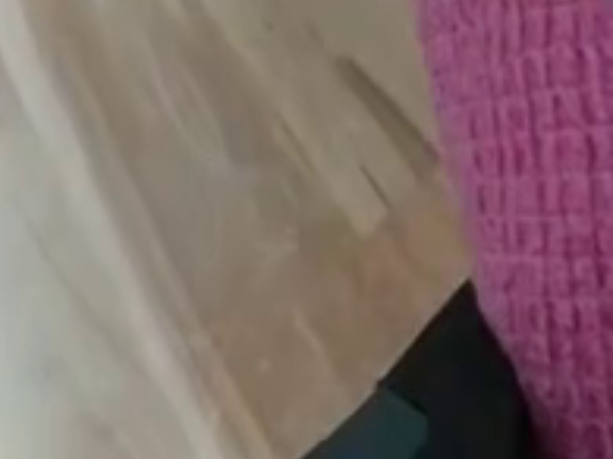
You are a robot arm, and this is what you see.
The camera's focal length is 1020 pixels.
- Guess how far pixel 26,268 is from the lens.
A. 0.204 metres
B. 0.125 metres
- A. 0.204 metres
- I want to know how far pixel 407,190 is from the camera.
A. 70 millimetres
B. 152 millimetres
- B. 152 millimetres
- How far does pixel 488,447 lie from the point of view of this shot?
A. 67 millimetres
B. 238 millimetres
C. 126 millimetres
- A. 67 millimetres
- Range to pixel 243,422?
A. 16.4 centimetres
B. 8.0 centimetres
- A. 16.4 centimetres
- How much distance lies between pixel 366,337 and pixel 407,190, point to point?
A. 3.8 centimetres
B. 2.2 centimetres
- B. 2.2 centimetres
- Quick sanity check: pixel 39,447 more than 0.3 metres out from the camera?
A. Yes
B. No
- B. No
